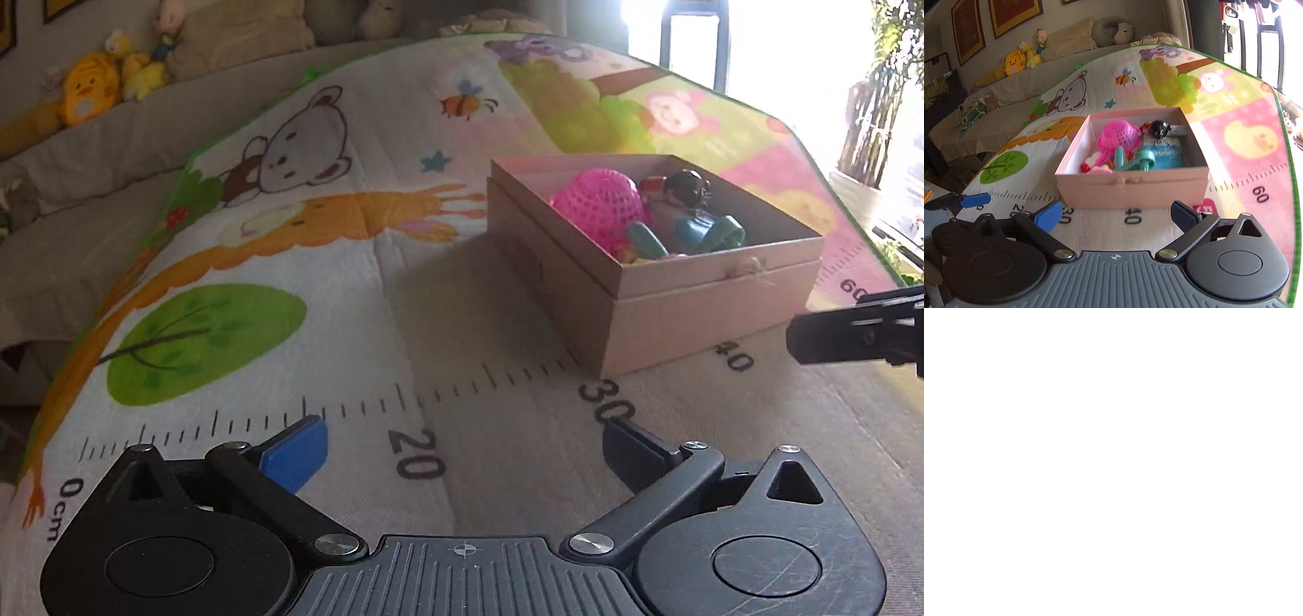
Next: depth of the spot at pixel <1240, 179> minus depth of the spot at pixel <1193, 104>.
-18.9cm.
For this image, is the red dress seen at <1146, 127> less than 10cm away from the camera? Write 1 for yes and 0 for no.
0
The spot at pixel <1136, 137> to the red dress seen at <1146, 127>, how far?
2.5cm.
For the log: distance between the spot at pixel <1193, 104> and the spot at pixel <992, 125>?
127.9cm.
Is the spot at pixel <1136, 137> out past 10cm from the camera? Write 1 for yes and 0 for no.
1
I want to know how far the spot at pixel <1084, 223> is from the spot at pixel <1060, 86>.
77.1cm.
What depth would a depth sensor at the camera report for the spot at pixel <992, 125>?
104.9cm.
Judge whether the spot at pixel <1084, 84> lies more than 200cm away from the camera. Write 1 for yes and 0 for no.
0
